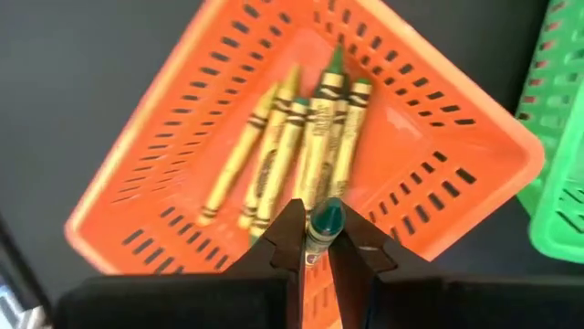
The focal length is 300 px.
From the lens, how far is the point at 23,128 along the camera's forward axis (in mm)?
199

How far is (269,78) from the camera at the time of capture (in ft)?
0.51

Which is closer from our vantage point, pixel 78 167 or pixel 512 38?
pixel 512 38

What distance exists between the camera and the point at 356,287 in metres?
0.07

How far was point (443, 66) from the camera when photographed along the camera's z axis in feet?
0.28

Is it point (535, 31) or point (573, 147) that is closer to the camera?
point (573, 147)

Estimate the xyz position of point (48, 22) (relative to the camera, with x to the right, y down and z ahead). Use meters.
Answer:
(-0.145, -0.084, 0.176)

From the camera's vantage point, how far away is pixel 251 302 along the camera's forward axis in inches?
1.31

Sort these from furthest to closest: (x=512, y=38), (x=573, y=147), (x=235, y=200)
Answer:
1. (x=235, y=200)
2. (x=512, y=38)
3. (x=573, y=147)

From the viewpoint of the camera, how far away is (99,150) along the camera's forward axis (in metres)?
0.19

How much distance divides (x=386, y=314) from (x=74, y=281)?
0.25m

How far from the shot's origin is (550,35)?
0.373 ft

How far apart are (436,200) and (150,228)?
14.1 cm

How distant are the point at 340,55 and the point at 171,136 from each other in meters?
0.09

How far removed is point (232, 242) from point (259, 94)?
88mm

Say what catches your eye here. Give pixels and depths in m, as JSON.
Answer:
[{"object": "orange bin", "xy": [173, 128], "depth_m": 0.129}]

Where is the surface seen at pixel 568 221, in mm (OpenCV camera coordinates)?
(101, 22, 107)

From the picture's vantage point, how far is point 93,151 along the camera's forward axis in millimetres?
190
